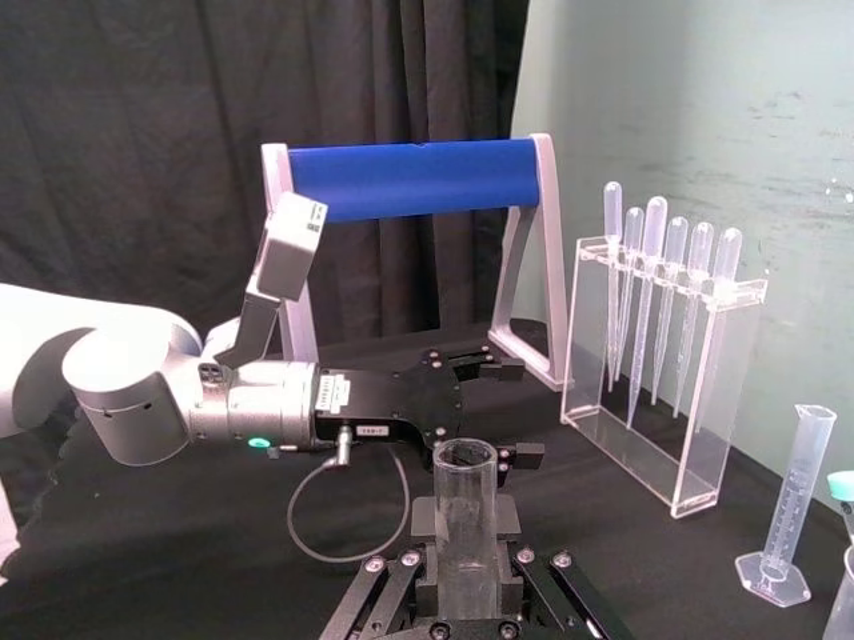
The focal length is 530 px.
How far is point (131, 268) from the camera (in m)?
1.174
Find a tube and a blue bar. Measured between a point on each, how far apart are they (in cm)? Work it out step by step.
Tube: pixel (463, 487), depth ≈ 14.2 cm
Blue bar: pixel (371, 180), depth ≈ 51.1 cm
Gap in the image plane ≈ 19.6 cm
Depth gap = 51.1 - 14.2 = 36.9 cm
Total distance = √(gap in the image plane² + depth gap²) = √(19.6² + 36.9²) = 41.8 cm
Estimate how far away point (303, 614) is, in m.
0.345
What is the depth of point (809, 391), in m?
0.716
